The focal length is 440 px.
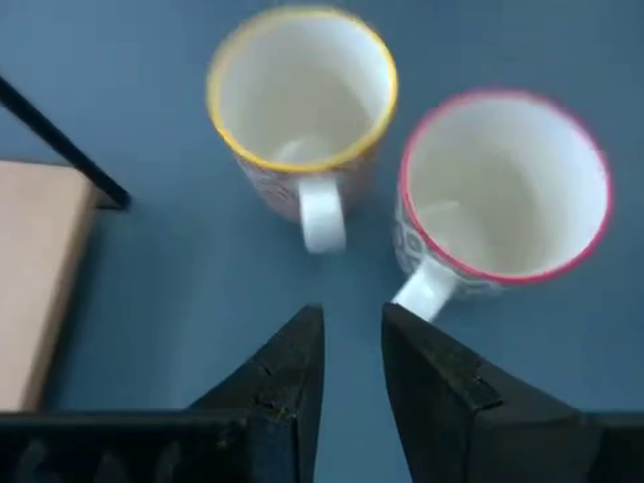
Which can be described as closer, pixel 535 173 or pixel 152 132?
pixel 535 173

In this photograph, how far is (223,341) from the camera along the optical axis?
0.874 feet

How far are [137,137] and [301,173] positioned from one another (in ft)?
0.602

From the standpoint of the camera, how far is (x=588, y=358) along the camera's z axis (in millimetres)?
255

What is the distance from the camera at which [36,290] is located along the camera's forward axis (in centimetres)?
23.6

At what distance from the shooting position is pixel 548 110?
7.39 inches

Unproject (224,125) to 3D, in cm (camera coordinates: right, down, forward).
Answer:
(-4.3, -5.2, 19.3)

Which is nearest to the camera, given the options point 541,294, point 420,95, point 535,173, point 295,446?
point 295,446

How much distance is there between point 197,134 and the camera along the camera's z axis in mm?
310

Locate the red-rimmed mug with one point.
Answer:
[501, 188]

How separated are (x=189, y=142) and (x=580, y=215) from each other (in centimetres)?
24.6

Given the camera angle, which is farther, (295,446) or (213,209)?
(213,209)

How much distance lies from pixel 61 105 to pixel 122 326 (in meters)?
0.180

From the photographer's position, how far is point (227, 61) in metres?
0.200

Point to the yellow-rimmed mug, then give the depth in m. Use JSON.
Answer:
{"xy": [302, 98], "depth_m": 0.228}

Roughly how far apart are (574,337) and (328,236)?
0.560ft

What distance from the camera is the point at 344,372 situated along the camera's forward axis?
258 millimetres

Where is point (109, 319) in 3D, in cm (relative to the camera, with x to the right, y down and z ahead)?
(-13.6, 5.0, 27.3)

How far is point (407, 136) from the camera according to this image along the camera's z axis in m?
0.302
